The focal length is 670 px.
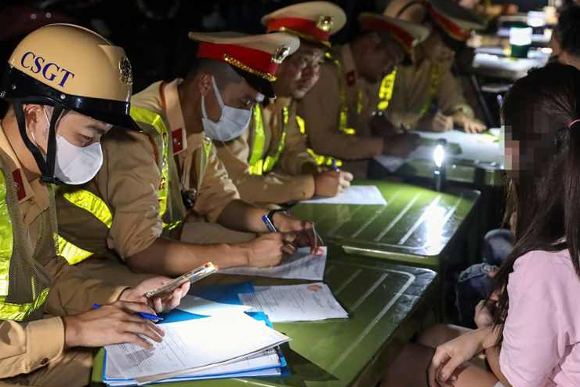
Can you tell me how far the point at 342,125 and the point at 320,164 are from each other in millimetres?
340

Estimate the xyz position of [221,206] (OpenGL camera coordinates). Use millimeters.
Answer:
(-270, -49, -2652)

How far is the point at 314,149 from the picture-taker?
3.71 meters

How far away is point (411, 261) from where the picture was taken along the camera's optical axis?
2.14m

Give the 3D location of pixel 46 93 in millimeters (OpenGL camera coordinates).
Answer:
(-572, 234, -1584)

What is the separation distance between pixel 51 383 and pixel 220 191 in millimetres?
1050

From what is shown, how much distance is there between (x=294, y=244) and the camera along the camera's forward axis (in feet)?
7.02

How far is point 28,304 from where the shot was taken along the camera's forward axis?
1695 millimetres

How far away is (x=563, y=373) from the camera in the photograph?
142 cm

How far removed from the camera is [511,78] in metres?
5.37

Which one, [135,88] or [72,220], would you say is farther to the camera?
[135,88]

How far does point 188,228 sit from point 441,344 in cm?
120

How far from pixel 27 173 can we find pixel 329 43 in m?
1.81

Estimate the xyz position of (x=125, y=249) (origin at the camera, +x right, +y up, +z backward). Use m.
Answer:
(-0.50, -0.17, -2.07)

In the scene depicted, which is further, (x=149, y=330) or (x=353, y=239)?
(x=353, y=239)

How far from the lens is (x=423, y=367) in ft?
5.87

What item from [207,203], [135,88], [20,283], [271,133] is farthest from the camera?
[135,88]

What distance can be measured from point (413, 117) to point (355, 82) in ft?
2.61

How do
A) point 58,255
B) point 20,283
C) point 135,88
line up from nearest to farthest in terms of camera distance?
point 20,283 → point 58,255 → point 135,88

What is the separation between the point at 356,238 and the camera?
2.31 m

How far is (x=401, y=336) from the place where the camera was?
1700 mm

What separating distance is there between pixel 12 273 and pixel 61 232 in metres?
0.64
